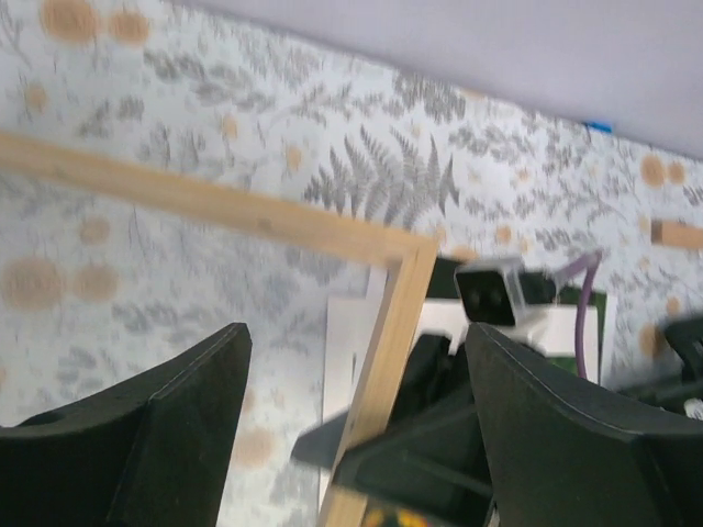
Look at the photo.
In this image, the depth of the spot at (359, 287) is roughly 0.422 m.
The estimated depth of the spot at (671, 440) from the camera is 0.050 m.
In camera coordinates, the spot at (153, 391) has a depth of 0.089 m.
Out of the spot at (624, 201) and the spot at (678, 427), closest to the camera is the spot at (678, 427).
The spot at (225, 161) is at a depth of 0.394 m.
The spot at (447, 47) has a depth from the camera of 0.418 m.
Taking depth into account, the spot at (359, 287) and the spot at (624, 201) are 0.341 m apart.
